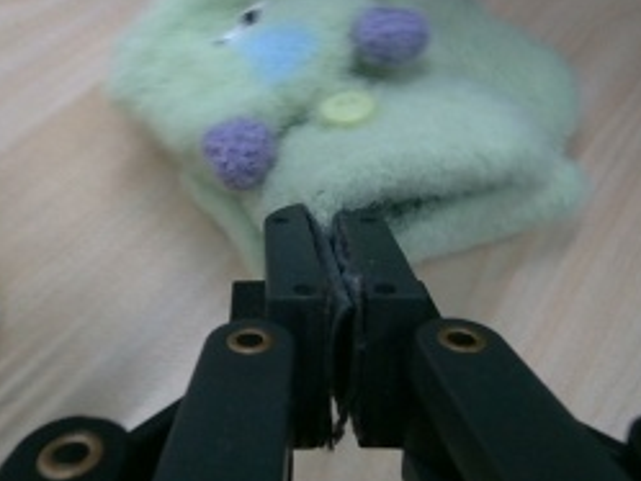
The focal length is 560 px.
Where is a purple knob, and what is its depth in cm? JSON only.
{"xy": [240, 140], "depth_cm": 12.0}
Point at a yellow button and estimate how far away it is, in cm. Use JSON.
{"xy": [348, 106], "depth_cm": 12.6}
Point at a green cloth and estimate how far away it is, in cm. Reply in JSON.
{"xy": [451, 160], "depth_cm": 12.2}
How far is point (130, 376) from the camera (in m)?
0.136
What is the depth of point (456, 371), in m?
0.064
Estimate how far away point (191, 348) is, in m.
0.139
